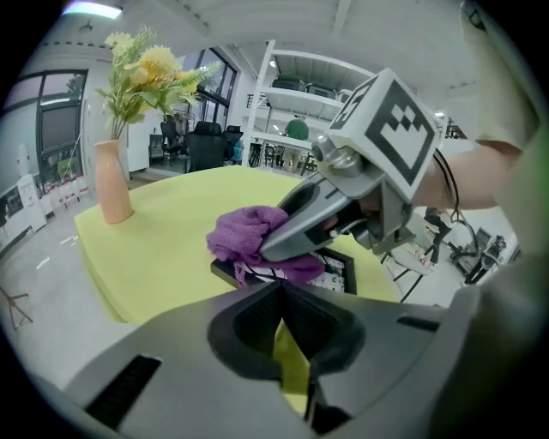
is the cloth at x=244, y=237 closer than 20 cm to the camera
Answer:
yes
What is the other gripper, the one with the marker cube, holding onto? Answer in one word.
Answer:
Cloth
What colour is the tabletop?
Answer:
The tabletop is yellow.
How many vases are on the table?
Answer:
Just one
